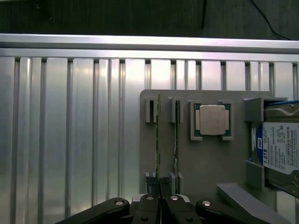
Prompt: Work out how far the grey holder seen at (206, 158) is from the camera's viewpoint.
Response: 11 in.

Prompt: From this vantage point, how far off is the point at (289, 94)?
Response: 12 in.

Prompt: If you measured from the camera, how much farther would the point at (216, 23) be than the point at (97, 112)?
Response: 36 in.

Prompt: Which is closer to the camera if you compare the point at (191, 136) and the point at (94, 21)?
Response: The point at (191, 136).

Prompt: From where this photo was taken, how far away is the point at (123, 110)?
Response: 11 in.

